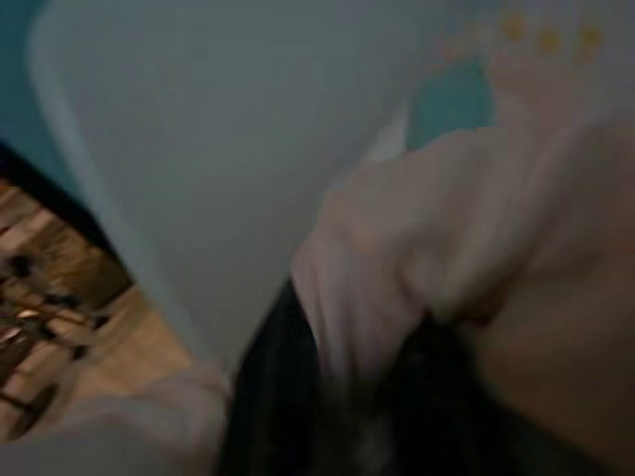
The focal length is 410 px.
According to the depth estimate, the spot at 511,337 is 0.08 m from the camera.
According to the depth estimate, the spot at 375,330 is 0.07 m from the camera.
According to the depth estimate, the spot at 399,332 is 0.07 m from the camera.
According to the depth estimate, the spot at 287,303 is 0.07 m from the camera.
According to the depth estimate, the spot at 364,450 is 0.07 m from the camera.
